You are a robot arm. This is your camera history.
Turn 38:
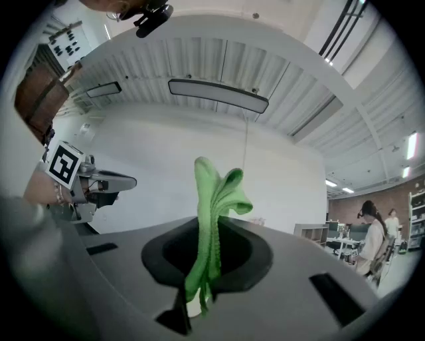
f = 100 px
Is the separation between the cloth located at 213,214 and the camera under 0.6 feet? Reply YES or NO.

YES

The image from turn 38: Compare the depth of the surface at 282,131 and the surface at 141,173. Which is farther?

the surface at 282,131

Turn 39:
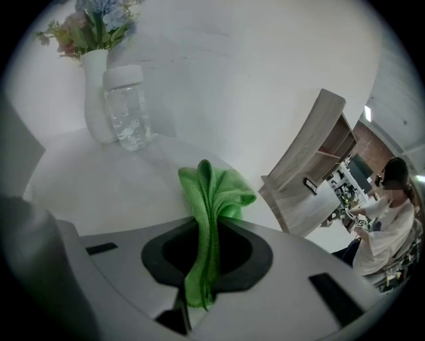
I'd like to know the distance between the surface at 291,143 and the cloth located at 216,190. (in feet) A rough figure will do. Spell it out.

two feet

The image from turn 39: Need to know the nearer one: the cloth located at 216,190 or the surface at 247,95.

the cloth located at 216,190

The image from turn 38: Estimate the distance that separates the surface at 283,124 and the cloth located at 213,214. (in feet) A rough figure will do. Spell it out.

seven feet

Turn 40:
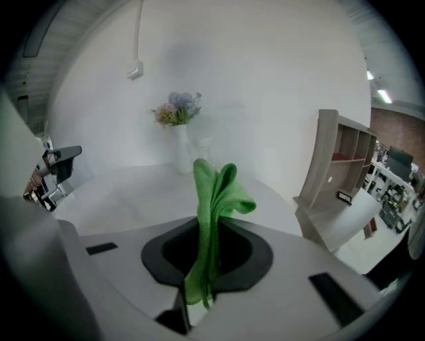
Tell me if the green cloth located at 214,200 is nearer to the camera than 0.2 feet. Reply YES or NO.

NO

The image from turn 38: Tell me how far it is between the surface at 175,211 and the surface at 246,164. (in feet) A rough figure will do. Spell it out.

four feet

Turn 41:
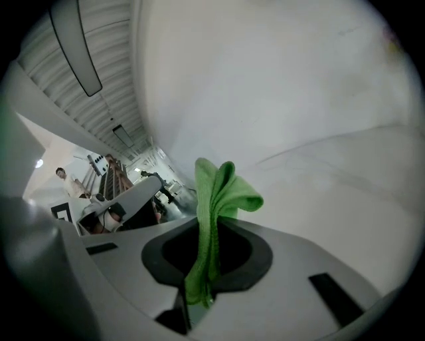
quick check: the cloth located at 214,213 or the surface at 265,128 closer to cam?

the cloth located at 214,213

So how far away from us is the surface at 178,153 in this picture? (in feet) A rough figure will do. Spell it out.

six feet

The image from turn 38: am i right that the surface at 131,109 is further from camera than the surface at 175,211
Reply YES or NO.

YES

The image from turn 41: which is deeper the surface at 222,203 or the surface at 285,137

the surface at 285,137

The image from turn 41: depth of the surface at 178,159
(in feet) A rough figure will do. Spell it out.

seven feet

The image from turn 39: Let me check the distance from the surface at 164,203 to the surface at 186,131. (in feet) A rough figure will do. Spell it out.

one foot

